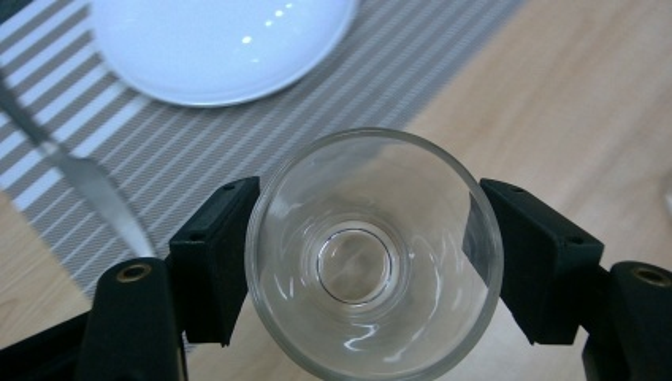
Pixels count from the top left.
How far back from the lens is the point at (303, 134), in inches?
9.4
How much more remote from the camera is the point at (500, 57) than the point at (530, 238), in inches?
6.6
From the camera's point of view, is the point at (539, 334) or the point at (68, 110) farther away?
point at (68, 110)
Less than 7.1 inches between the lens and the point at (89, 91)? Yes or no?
No
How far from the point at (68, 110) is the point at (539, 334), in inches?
12.4
